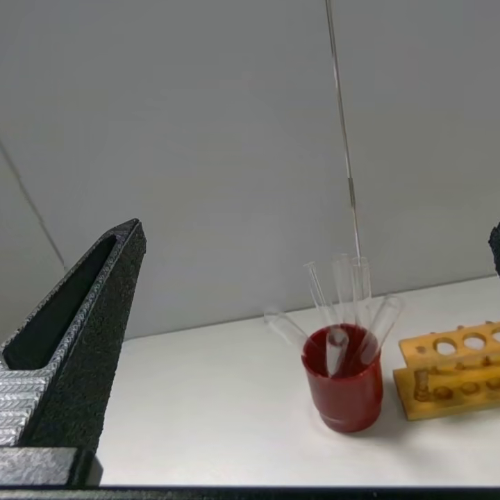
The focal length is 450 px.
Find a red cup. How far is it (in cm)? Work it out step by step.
Position in the image: (346, 394)
Edges: (310, 387), (380, 368)
Span in the image = √((380 − 310)² + (387 − 368)²) = 73 px
Physical span ≈ 7.3 cm
Depth = focal length × physical span ÷ span in the image = 450 × 7.3 ÷ 73 = 45.0 cm
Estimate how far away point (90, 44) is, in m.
0.482
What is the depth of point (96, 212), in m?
0.587
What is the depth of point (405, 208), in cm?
59.5
